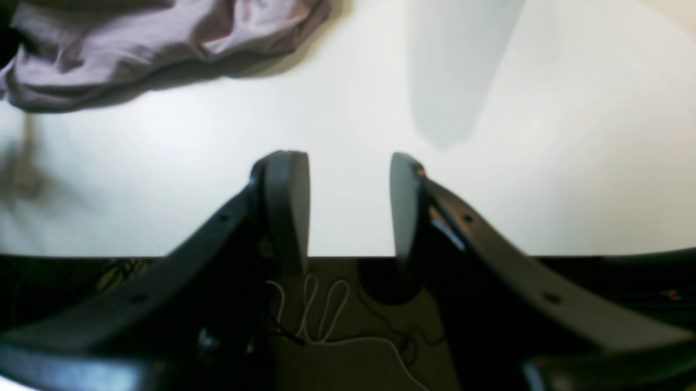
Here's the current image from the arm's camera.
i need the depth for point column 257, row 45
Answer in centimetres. Around 27cm.
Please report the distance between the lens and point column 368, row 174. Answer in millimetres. Around 257mm.
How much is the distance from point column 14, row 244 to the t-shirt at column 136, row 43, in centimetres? Around 18cm.
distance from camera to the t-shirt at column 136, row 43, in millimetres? Around 250mm.
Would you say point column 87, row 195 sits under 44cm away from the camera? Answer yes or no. Yes.
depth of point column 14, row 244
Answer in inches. Around 8in.
